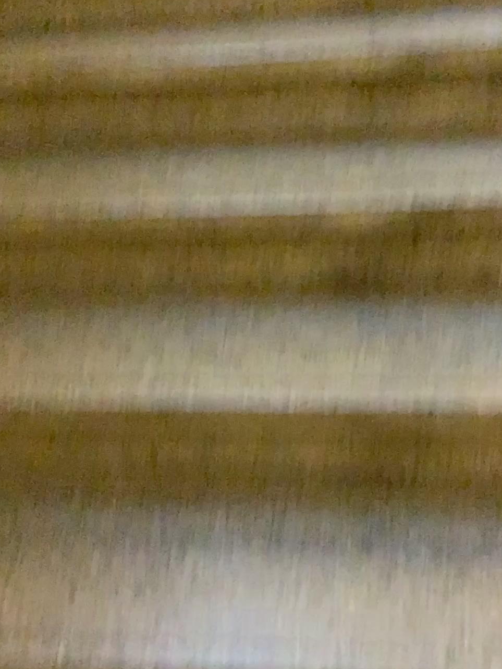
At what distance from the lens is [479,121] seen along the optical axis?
4.80 ft

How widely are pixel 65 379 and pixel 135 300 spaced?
0.25 metres

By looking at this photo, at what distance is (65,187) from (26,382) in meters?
0.43

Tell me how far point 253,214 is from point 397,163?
292 mm

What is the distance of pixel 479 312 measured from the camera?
1311mm

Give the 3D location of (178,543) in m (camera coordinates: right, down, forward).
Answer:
(-0.10, 0.29, 1.16)

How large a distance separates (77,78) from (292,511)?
94 centimetres

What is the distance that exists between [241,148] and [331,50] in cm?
25

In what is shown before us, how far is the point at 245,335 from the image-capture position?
1323 mm

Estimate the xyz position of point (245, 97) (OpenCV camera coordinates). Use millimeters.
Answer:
(-10, -439, 1546)

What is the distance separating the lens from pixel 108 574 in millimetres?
1122

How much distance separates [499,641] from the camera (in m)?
0.95

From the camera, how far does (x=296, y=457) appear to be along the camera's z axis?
121cm

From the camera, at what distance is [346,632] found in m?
0.99

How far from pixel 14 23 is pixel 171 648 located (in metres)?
1.43

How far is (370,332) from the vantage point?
130cm

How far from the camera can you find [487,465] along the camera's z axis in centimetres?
115

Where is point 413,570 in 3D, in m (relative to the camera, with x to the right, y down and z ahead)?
(0.21, 0.31, 1.07)
